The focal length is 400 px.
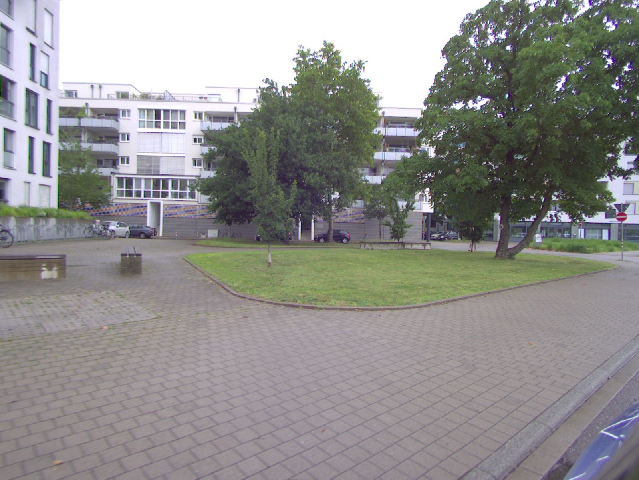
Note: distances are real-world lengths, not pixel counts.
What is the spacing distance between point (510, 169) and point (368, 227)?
2825 centimetres

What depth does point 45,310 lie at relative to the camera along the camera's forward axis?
19.5ft

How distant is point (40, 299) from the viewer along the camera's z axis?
6.74 meters

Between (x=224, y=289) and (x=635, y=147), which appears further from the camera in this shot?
(x=635, y=147)

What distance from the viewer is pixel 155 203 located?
4739cm

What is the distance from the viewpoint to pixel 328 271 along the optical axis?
1154 centimetres

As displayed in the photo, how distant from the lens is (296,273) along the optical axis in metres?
10.7

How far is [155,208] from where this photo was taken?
1867 inches

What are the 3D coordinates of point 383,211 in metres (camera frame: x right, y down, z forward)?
(7.00, -3.07, 43.83)

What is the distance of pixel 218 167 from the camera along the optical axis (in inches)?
1168

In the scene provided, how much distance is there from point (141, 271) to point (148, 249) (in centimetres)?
853

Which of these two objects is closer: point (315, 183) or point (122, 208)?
point (315, 183)

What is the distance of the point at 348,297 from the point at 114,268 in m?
7.24

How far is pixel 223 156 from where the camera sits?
964 inches

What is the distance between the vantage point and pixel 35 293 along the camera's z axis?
7140 mm

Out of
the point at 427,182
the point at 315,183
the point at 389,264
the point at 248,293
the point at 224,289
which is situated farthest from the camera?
the point at 315,183

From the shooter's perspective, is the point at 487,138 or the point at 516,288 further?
the point at 487,138

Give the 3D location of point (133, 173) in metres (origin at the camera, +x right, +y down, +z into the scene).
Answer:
(-21.78, -7.46, 45.08)

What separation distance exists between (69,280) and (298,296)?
530 centimetres

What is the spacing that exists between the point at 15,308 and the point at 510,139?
58.4ft

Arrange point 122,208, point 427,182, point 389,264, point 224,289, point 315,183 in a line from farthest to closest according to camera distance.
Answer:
point 122,208 → point 315,183 → point 427,182 → point 389,264 → point 224,289

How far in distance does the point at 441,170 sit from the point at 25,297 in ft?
58.4

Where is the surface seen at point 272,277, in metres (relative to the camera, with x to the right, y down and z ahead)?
(-1.18, 0.90, 9.78)
